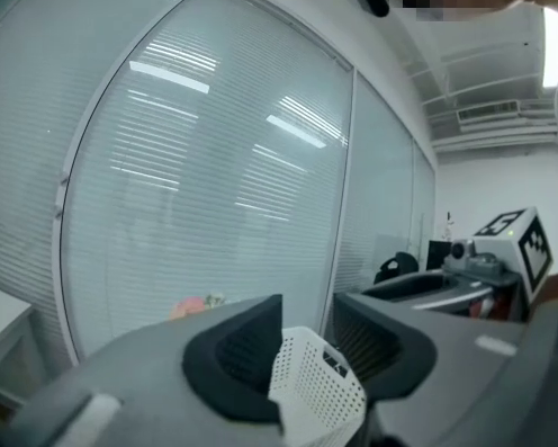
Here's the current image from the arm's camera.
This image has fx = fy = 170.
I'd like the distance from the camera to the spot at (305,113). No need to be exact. approx. 71 centimetres
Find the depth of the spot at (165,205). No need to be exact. approx. 48 centimetres
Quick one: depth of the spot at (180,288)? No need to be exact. approx. 52 centimetres
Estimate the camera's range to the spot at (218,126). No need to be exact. approx. 54 centimetres
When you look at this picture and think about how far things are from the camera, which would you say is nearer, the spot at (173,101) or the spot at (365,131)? the spot at (173,101)
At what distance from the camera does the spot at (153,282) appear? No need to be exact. approx. 47 centimetres
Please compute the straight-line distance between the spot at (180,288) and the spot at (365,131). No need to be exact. approx. 128 centimetres
